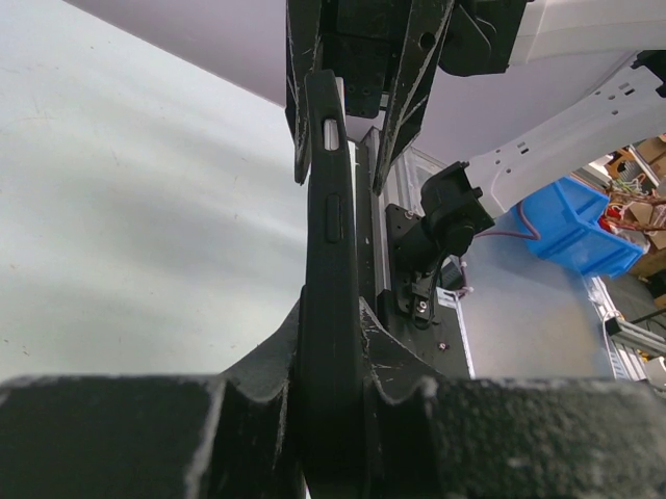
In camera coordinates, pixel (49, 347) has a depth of 30.5 cm.
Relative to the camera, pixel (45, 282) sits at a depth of 33.2 cm.
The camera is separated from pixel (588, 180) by 136.0 cm.
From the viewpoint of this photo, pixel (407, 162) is 77.2 cm away.
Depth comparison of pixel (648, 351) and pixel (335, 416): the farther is pixel (648, 351).
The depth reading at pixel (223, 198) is 49.0 cm.
